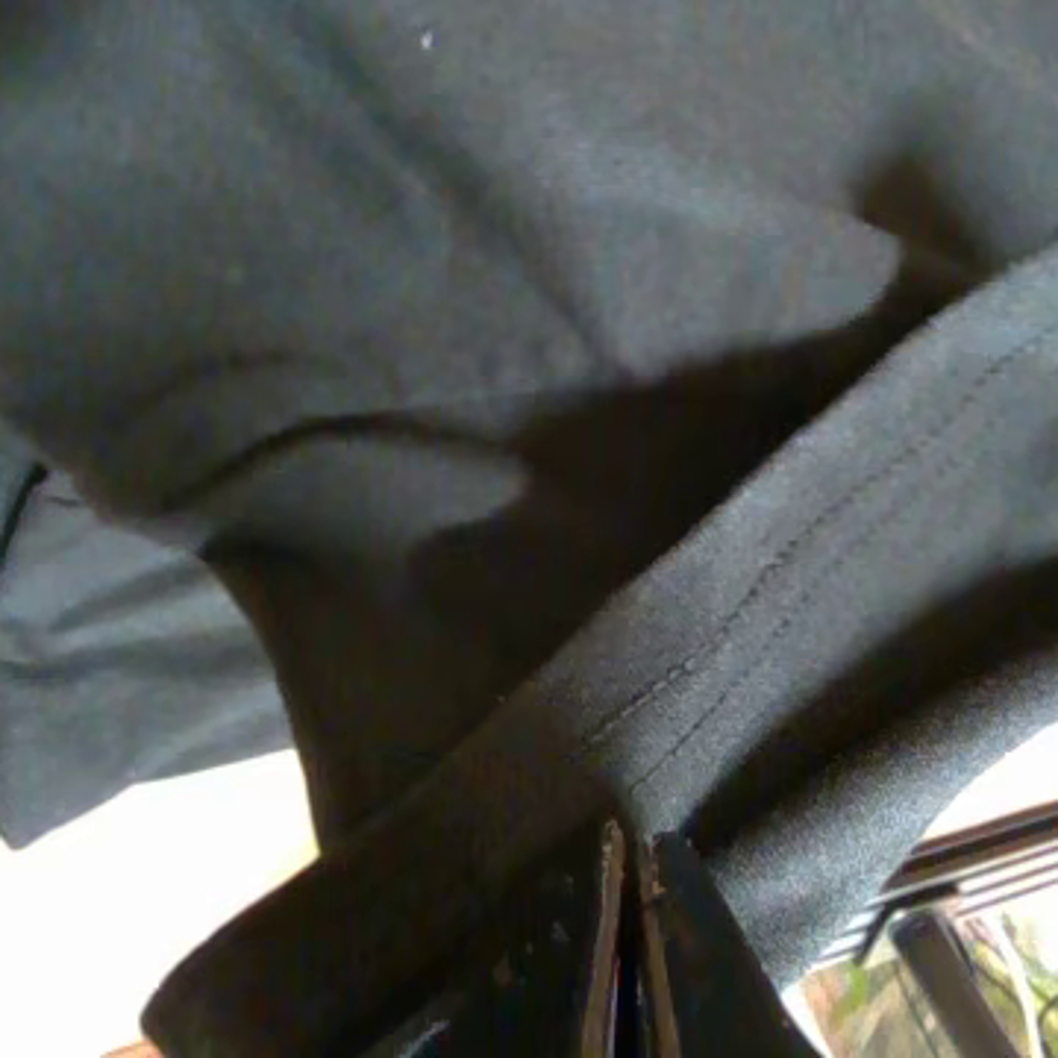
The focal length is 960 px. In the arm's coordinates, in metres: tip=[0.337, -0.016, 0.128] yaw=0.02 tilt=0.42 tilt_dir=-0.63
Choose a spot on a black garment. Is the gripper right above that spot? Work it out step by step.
Black garment: at (456, 304)
Going straight down, the gripper lands at: (410, 306)
Offset right in the picture ≈ 0.009 m
Offset up in the picture ≈ -0.002 m
Picture right, in the arm's axes = (cos(yaw), sin(yaw)) = (cos(0.02), sin(0.02)) = (1.000, 0.020)
Picture up, in the arm's axes = (-sin(yaw), cos(yaw)) = (-0.020, 1.000)
Move = offset right · picture right + offset up · picture up = 0.009 · (1.000, 0.020) + (-0.002) · (-0.020, 1.000) = (0.009, -0.002) m
Target = tip + move = (0.337, -0.016) + (0.009, -0.002) = (0.346, -0.018) m
Length of the move = √(0.009² + (-0.002)²) = 0.009 m
Lined up (within 0.02 m)? 0.009 < 0.02, so yes
